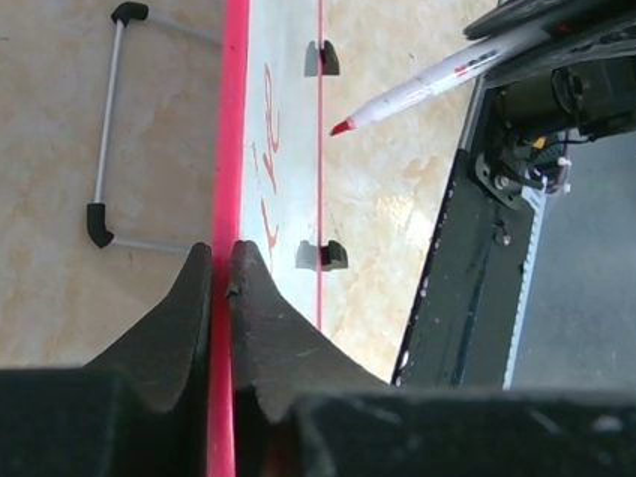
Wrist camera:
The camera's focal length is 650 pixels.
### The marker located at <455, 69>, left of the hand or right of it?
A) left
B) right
B)

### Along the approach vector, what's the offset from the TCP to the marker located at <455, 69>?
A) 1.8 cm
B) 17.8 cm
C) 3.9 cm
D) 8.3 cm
D)

